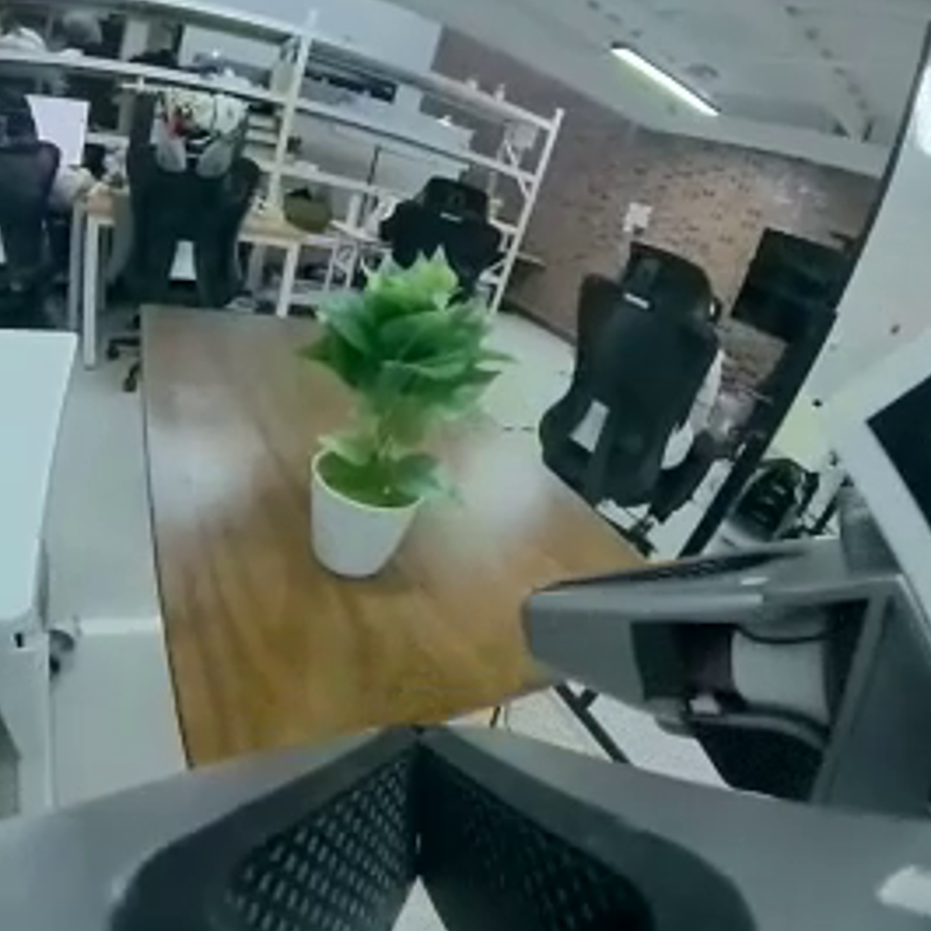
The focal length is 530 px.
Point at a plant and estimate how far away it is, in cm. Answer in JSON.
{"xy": [407, 348], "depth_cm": 40.6}
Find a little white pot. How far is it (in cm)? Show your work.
Position in the image: (355, 537)
Opposite edges: (314, 506), (395, 548)
Span in the image = √((395 − 314)² + (548 − 506)²) = 91 px
Actual span ≈ 8.7 cm
Distance = focal length × actual span / span in the image = 530 × 8.7 / 91 = 50.7 cm
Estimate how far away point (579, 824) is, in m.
0.068
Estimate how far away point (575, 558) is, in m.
0.659
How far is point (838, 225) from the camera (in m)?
3.311
